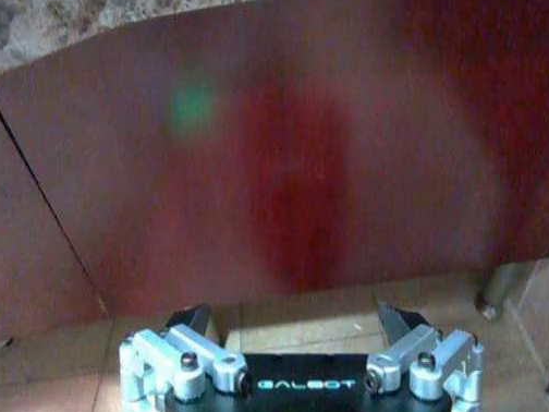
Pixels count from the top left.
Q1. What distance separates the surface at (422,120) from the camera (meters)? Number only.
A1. 0.429

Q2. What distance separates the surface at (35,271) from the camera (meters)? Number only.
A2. 0.525

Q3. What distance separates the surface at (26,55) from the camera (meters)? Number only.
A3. 0.266

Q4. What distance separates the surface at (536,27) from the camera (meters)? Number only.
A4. 0.376

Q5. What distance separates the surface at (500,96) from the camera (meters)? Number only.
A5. 0.419

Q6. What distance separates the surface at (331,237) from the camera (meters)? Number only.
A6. 0.526

